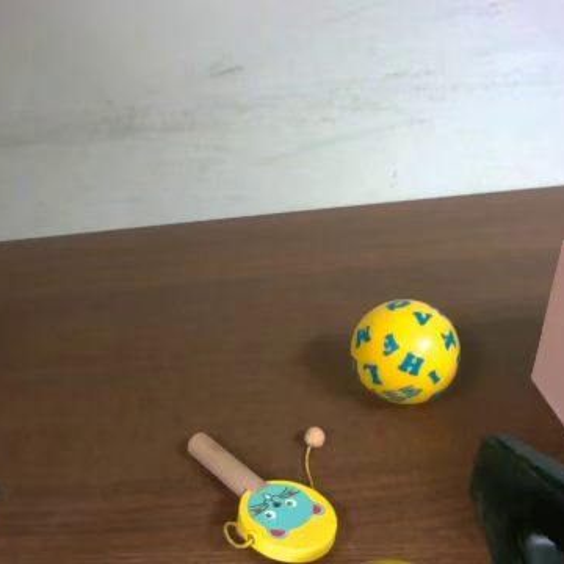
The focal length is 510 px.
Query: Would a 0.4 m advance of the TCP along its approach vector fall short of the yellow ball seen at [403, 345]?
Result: No.
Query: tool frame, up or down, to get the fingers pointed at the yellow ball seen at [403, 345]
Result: Down.
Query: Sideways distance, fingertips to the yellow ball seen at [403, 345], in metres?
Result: 0.102 m right.
